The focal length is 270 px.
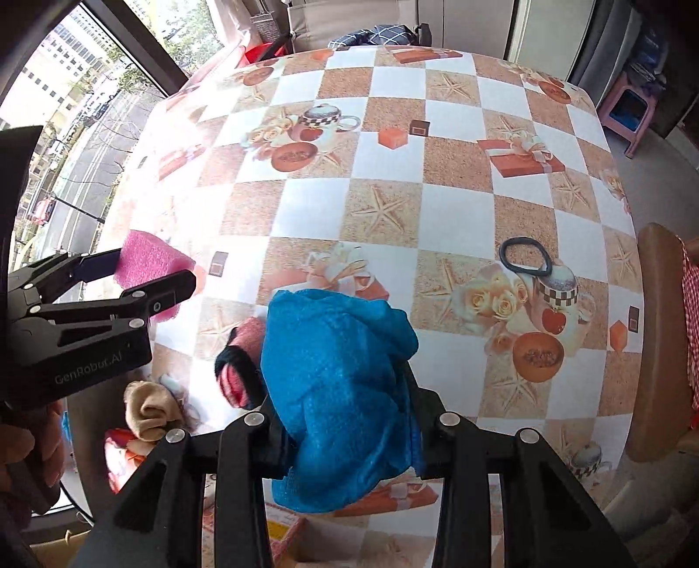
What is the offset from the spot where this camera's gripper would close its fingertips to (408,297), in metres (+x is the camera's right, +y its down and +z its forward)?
(0.043, -0.037, 0.078)

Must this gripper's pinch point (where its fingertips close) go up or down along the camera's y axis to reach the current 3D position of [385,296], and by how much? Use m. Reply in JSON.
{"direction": "up", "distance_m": 0.038}

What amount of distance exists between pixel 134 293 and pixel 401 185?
218 millimetres

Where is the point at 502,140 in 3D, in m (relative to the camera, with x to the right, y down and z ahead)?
(0.157, -0.166, 0.214)

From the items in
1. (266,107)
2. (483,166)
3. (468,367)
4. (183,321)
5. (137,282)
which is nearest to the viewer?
(137,282)

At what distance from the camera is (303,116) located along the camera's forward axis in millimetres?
260

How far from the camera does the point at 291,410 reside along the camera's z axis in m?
0.07

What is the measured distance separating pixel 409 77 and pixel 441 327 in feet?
0.97

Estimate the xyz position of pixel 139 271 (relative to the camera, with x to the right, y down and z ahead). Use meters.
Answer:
(-0.141, -0.018, 0.137)

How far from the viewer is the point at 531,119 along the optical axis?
210 mm

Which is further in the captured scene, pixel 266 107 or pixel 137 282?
pixel 266 107

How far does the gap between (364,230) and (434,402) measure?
0.17m

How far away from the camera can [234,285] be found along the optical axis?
236 mm

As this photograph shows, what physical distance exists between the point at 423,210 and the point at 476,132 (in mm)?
120

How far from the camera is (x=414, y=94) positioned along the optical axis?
0.24m

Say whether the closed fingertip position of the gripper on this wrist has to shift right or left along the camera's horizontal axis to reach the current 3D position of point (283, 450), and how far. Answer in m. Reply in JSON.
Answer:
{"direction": "left", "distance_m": 0.021}

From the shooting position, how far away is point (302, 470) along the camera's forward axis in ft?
0.23

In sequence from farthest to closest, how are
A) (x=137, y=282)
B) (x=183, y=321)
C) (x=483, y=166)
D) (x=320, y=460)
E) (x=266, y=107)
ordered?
(x=266, y=107) → (x=183, y=321) → (x=483, y=166) → (x=137, y=282) → (x=320, y=460)

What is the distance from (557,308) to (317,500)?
0.736 feet

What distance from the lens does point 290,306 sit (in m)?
0.10

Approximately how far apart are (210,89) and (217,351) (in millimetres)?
427

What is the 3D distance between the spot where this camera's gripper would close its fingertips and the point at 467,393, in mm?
111

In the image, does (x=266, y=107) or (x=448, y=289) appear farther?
(x=266, y=107)

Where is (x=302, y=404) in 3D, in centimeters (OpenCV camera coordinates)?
(-1.5, 3.1, 7.5)

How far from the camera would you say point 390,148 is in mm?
232

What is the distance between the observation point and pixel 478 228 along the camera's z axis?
0.672 ft

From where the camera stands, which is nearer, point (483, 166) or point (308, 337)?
point (308, 337)
